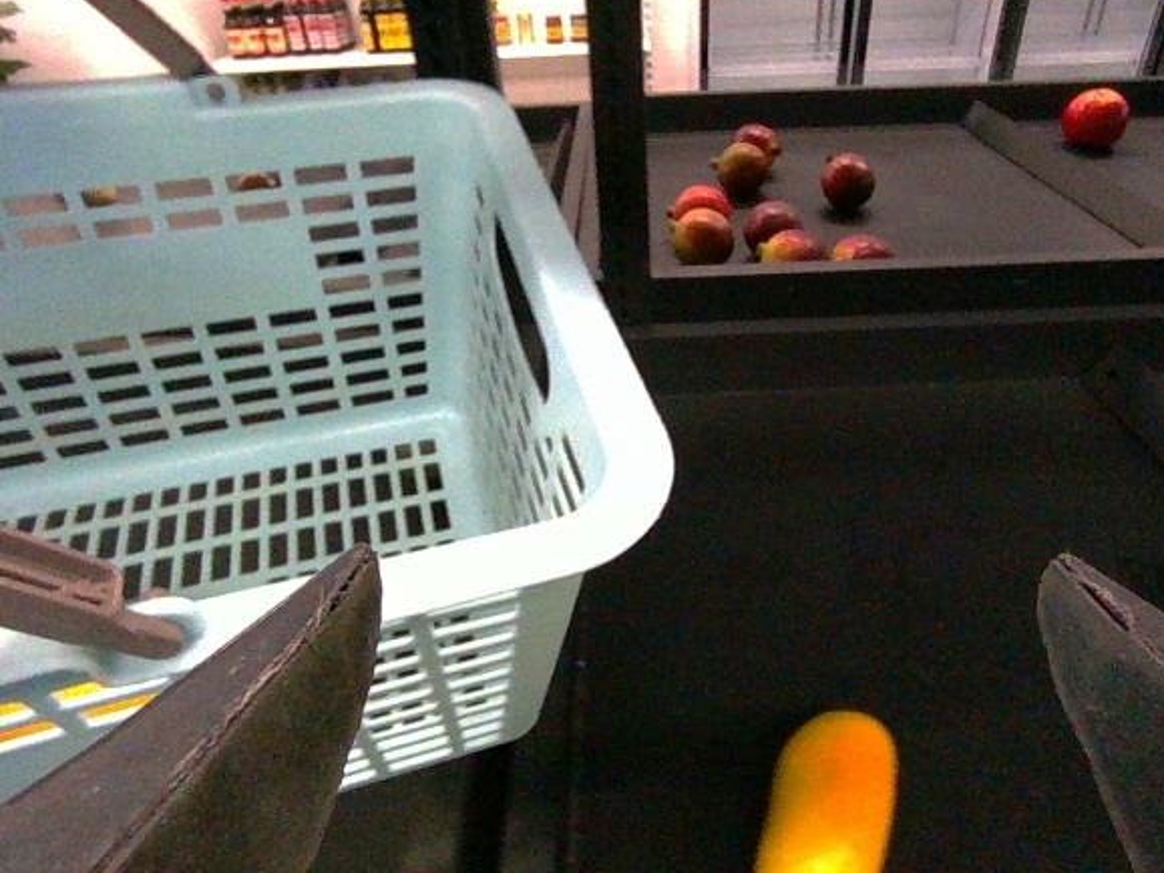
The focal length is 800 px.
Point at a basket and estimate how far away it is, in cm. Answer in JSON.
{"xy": [602, 413], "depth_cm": 22.8}
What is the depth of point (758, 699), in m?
0.505
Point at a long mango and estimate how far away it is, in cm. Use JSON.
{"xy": [827, 805], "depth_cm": 39.1}
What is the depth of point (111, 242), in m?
0.368
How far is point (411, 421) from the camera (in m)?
0.477
